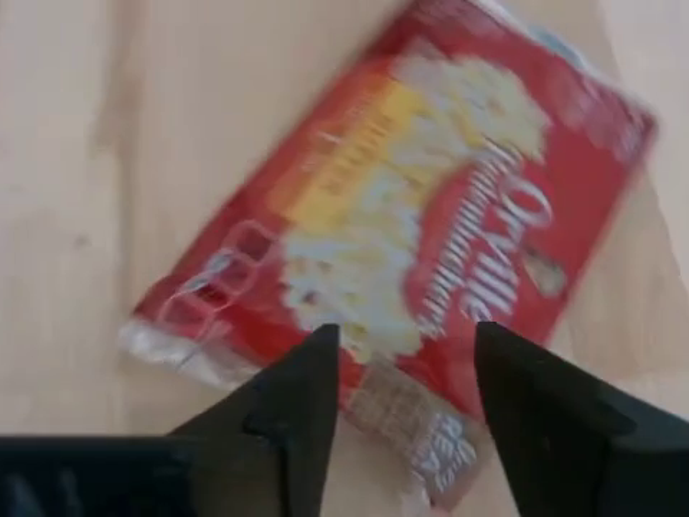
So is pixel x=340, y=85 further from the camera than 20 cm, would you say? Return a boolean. False
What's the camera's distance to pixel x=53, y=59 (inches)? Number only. 6.3
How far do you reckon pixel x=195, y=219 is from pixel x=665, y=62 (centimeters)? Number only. 19.7
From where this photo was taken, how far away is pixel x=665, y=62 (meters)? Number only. 0.187
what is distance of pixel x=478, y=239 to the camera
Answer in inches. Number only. 5.4
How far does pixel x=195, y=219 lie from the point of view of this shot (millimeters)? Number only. 150
